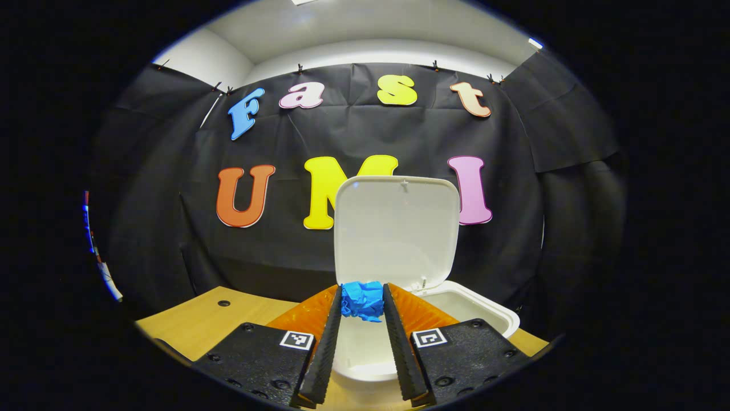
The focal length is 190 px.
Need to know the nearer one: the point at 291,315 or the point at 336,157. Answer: The point at 291,315
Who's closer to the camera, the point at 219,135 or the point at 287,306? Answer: The point at 287,306
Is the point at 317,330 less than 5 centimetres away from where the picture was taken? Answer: No
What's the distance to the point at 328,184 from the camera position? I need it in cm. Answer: About 58.5 centimetres
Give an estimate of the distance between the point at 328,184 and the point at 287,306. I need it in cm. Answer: About 50.1 centimetres
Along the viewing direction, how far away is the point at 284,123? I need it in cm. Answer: About 62.1 centimetres
